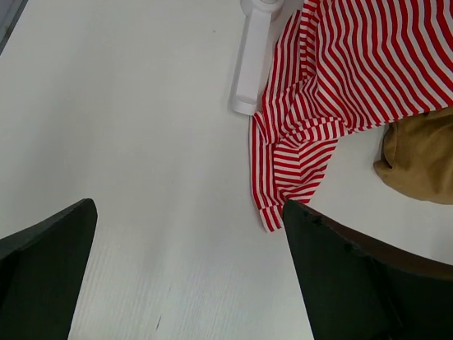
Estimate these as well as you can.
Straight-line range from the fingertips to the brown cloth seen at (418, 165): 40.2cm.
